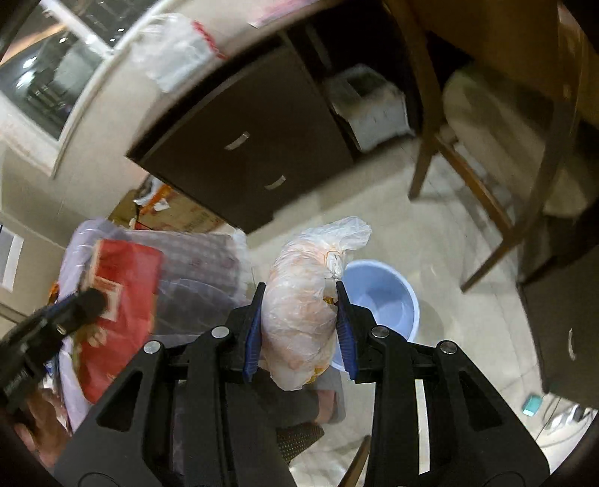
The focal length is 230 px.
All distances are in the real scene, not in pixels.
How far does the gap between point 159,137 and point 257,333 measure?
671 mm

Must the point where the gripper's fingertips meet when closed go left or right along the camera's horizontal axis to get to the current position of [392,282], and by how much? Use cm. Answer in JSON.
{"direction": "right", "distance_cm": 21.3}

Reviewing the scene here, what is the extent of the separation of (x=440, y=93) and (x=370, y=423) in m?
0.909

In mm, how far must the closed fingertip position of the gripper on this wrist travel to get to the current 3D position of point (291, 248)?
28

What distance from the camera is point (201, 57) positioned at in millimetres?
533

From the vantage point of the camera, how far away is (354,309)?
3.72 inches

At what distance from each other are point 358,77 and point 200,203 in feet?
2.673

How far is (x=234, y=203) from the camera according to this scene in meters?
0.867

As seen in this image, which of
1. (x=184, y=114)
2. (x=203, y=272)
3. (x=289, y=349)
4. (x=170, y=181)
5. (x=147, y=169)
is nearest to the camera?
(x=289, y=349)

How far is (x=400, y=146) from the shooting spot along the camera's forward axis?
85.1 cm

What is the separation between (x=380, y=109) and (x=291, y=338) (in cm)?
80.8

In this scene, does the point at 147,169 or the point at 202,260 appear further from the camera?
the point at 147,169

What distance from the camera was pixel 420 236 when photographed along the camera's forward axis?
693 millimetres

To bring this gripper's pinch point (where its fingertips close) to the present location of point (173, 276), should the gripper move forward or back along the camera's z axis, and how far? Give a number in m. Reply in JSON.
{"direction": "forward", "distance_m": 0.227}

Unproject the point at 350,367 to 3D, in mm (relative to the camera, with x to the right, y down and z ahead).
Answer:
(17, 47, 69)

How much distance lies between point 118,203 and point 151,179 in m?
0.486

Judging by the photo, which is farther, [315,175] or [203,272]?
[315,175]

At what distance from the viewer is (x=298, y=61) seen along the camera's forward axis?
46.2 cm

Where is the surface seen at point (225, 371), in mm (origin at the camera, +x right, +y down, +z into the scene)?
(-24, 46, 63)

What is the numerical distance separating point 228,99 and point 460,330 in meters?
0.919

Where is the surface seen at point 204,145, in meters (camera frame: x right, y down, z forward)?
(-0.281, -0.254, 0.605)

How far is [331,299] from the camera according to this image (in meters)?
0.108

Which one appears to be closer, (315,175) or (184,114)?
(184,114)

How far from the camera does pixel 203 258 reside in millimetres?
429

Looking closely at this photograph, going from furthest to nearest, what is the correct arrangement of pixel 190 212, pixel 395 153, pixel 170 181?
pixel 190 212 > pixel 395 153 > pixel 170 181

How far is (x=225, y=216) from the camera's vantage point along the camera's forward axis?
0.913 meters

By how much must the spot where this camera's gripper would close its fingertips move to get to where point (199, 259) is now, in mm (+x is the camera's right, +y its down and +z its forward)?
(-198, 16, 289)
